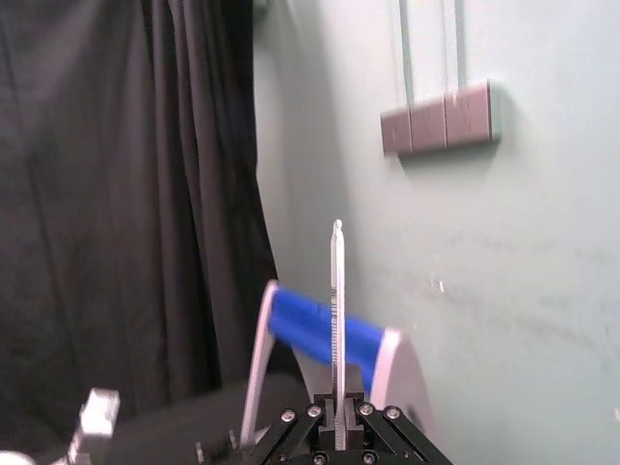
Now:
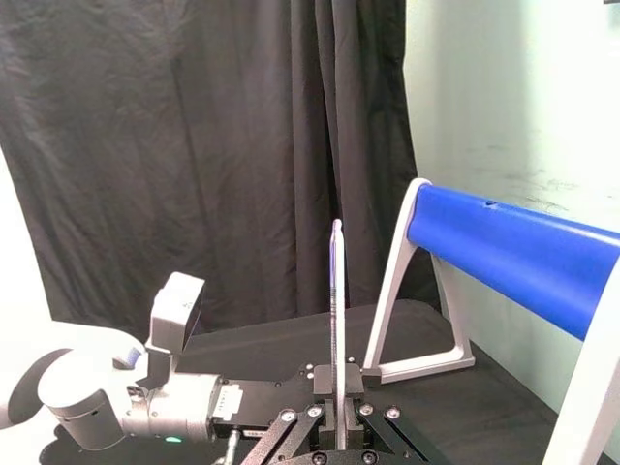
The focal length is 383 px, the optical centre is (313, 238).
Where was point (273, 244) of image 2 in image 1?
[142, 334]
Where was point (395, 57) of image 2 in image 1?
[249, 167]
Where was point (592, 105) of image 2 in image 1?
[388, 216]
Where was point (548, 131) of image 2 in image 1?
[365, 230]
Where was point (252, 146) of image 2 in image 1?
[117, 239]
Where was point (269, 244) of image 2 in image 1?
[137, 334]
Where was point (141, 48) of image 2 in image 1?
out of view
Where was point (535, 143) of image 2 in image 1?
[358, 238]
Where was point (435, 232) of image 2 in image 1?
[287, 327]
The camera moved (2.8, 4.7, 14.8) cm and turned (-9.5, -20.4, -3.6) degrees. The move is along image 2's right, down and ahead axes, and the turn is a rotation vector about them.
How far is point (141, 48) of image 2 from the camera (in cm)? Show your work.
Match in image 1: out of view, so can't triangulate
Depth by eye ≈ 110.9 cm
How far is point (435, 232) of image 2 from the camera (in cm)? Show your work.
Match in image 1: (287, 327)
Lens distortion: small
With the camera's turn undone = (287, 327) rotated by (9.5, 20.4, 3.6) degrees = (422, 266)
Parallax in y = 266 − 232 = 34 px
Pixels from centre = 266 − 238 = 28 px
Depth = (focal length × move down − pixels from centre × move ahead) ÷ parallax = (383 × 4.7 − 28 × 14.8) ÷ 34 = (1800.1 − 414.4) ÷ 34 = 1385.7 ÷ 34 = 40.8 cm
